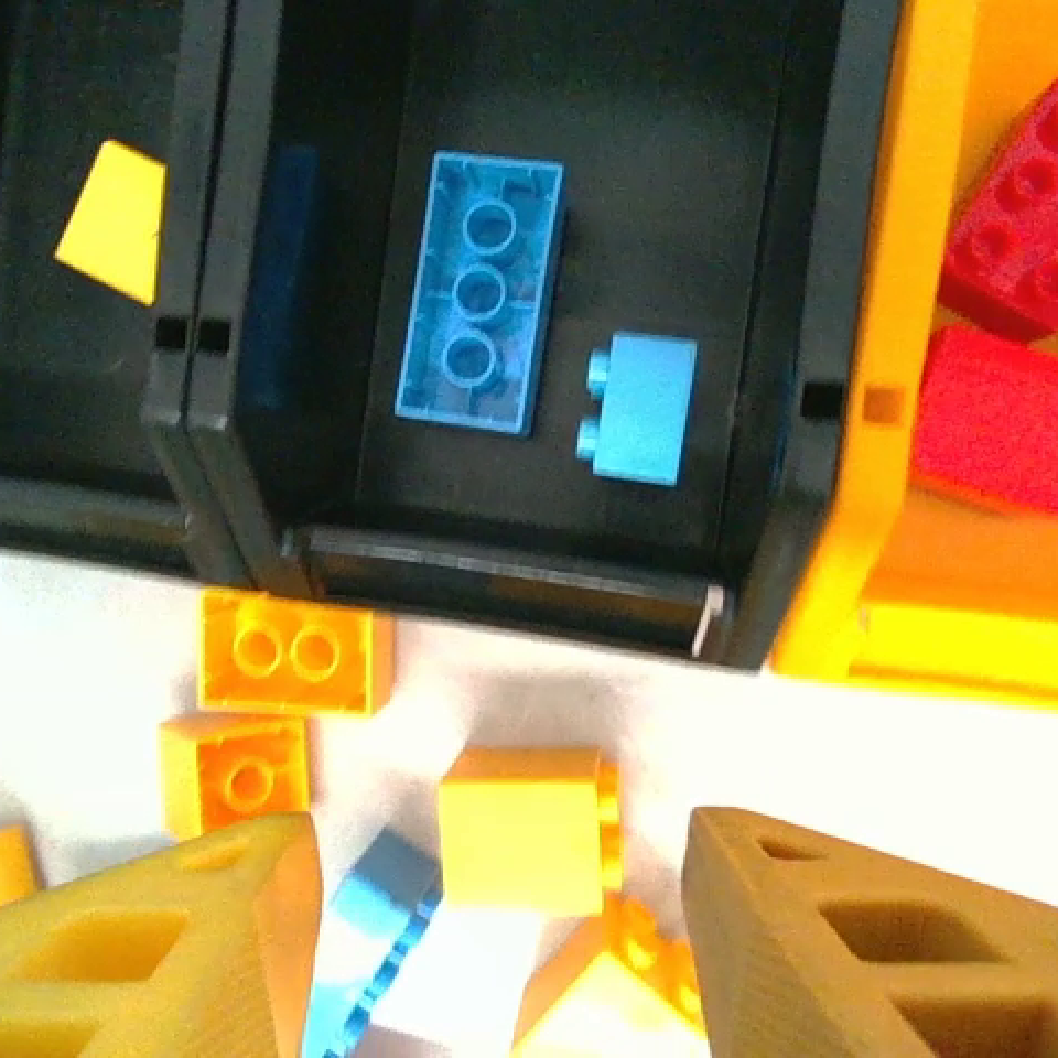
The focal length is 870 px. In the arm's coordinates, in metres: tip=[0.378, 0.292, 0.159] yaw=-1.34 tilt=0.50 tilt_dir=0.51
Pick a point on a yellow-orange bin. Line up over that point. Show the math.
Yellow-orange bin: at (882, 331)
Where the gripper would land: (576, 669)
Gap right in the picture: about 0.056 m
Gap up in the picture: about 0.069 m
Picture right, in the arm's axes = (cos(yaw), sin(yaw)) = (cos(-1.34), sin(-1.34)) = (0.229, -0.973)
Picture up, in the arm's axes = (-sin(yaw), cos(yaw)) = (0.973, 0.229)
Move = gap right * picture right + gap up * picture up = 0.056 * (0.229, -0.973) + 0.069 * (0.973, 0.229) = (0.080, -0.039) m
Goal = tip + move = (0.378, 0.292) + (0.080, -0.039) = (0.458, 0.253) m
Distance to move = sqrt(0.080^2 + (-0.039)^2) = 0.089 m
Lined up to begin with (within 0.02 m)? 0.089 >= 0.02, so no
